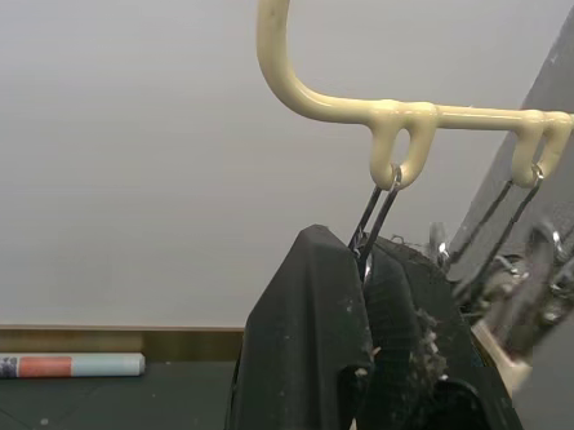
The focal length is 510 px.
Is pixel (412, 380) more distant from the camera than 10 centimetres? Answer in JSON.

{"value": false}

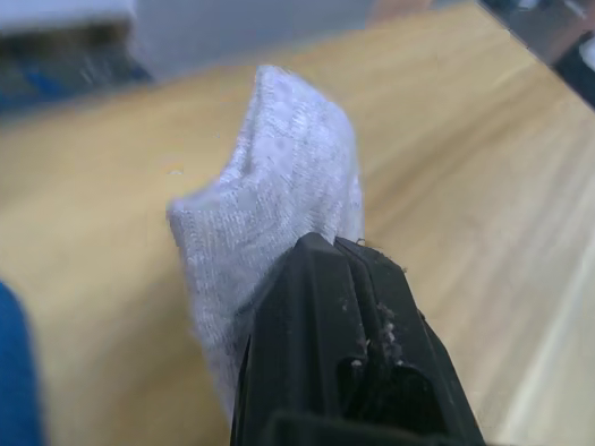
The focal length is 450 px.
Is the grey knit @ (270, 199) more distant from the camera than 7 centimetres? Answer in JSON.

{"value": true}

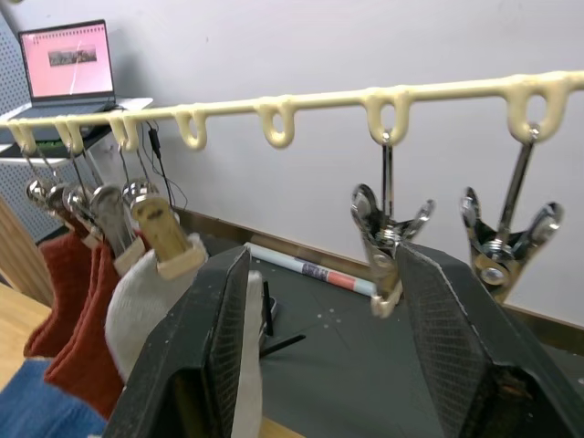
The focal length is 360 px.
Is pixel (26, 294) more distant from the camera than 30 centimetres? Answer in JSON.

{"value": true}

